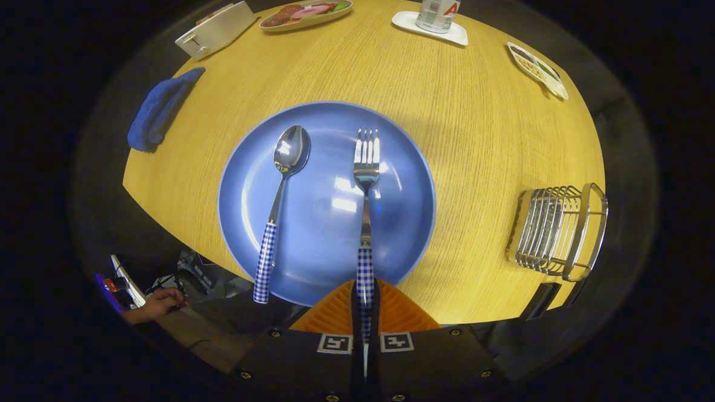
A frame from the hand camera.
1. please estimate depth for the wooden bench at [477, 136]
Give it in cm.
Maybe 18.7 centimeters.
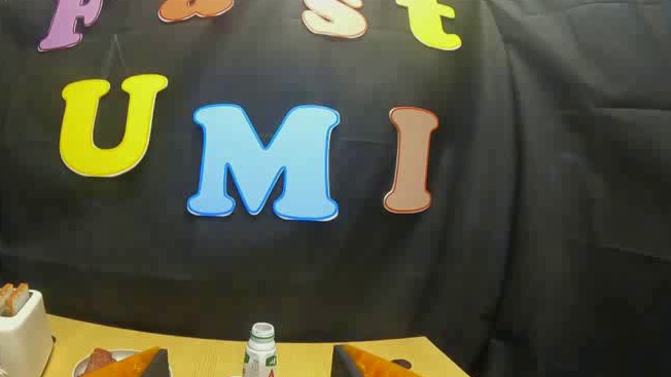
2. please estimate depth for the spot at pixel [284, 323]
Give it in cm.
Maybe 75.7 centimeters.
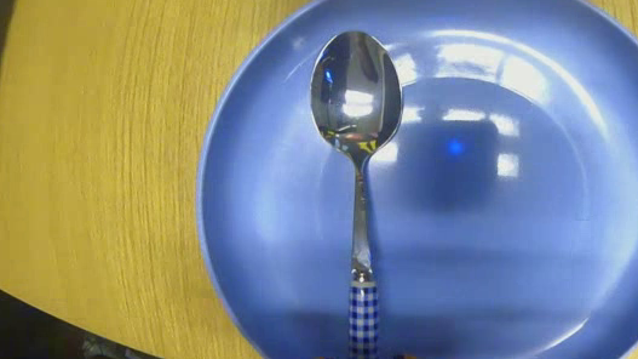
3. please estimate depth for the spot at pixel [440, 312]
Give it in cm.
Maybe 16.0 centimeters.
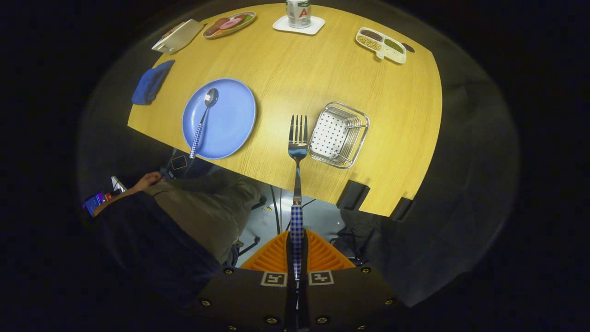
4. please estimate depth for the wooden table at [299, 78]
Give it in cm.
Maybe 27.9 centimeters.
